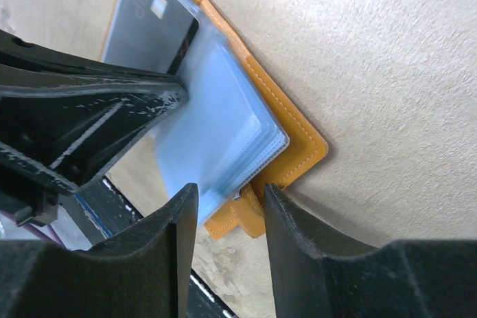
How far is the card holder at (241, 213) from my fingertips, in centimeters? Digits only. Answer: 2.0
